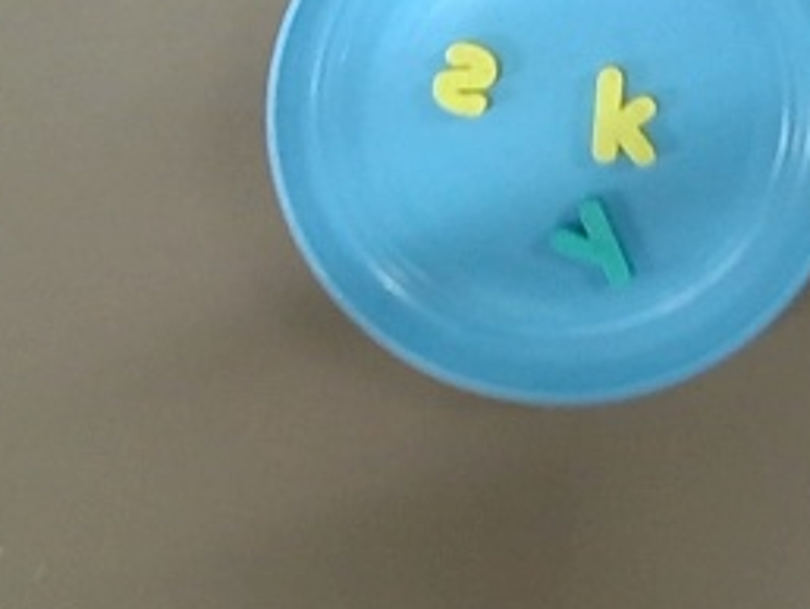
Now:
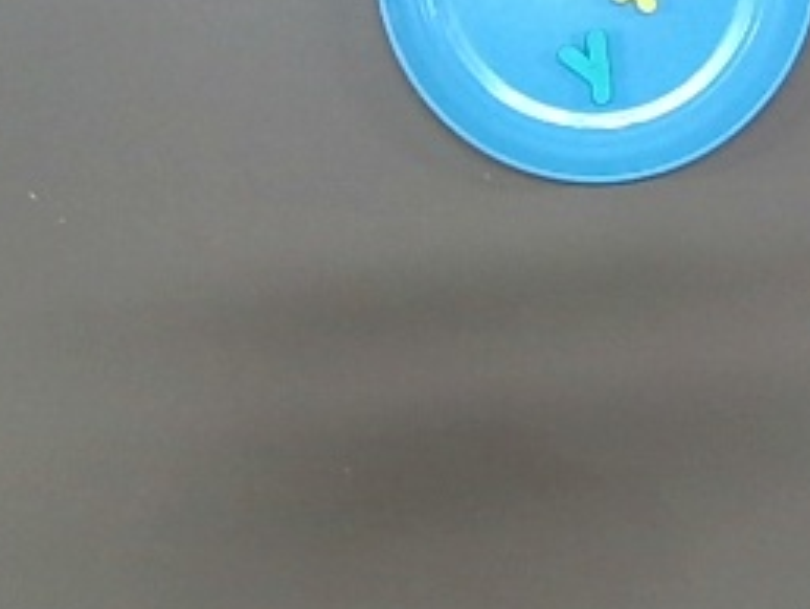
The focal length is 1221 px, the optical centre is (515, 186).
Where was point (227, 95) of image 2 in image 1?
[168, 389]
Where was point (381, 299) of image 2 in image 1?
[424, 565]
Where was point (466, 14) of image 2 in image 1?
[419, 227]
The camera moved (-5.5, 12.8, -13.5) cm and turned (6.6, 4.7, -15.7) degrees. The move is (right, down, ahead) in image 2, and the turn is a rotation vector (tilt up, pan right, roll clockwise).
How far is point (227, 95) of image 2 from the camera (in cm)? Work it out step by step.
In image 1: (168, 389)
Lens distortion: small
Without the rotation = (168, 389) rotated by (-6.6, -4.7, 15.7) degrees = (-15, 421)
Disparity in y = 421 - 95 = 326 px
Pixels from centre = 421 - 186 = 235 px
Depth = (focal length * move down - pixels from centre * move ahead) / disparity = (1221 * 12.8 - 235 * (-13.5)) / 326 = (15628.8 - (-3172.5)) / 326 = 18801.3 / 326 = 57.7 cm
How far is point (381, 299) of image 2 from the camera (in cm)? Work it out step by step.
In image 1: (424, 565)
Lens distortion: small
Without the rotation = (424, 565) rotated by (-6.6, -4.7, 15.7) degrees = (192, 674)
Disparity in y = 674 - 299 = 375 px
Pixels from centre = 674 - 186 = 488 px
Depth = (focal length * move down - pixels from centre * move ahead) / disparity = (1221 * 12.8 - 488 * (-13.5)) / 375 = (15628.8 - (-6588)) / 375 = 22216.8 / 375 = 59.2 cm
